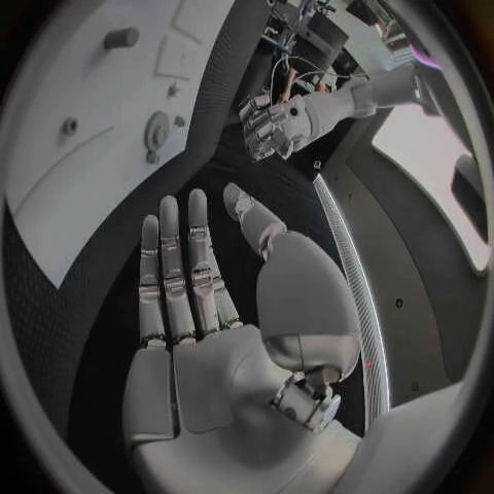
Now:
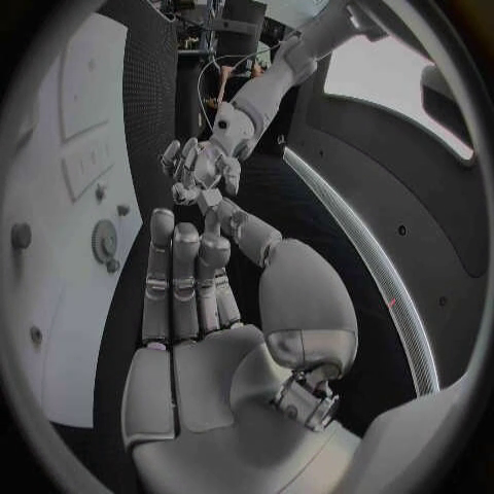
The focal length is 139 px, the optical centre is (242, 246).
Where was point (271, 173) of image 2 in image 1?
[298, 188]
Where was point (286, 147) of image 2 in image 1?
[319, 174]
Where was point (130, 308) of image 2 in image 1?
[145, 210]
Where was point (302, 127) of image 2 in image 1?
[340, 163]
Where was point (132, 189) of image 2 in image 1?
[191, 113]
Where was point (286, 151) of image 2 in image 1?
[318, 178]
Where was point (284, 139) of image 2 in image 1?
[320, 166]
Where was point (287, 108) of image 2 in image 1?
[333, 139]
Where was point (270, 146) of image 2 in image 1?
[305, 165]
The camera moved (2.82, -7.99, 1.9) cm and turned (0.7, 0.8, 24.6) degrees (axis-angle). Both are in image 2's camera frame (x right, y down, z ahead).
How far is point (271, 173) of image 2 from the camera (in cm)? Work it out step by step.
Match in image 1: (298, 188)
Lens distortion: too large to triangulate
Depth by eye ~ 172.2 cm
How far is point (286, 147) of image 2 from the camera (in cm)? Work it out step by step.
Match in image 1: (319, 174)
Lens distortion: too large to triangulate
Depth by eye ~ 201.1 cm
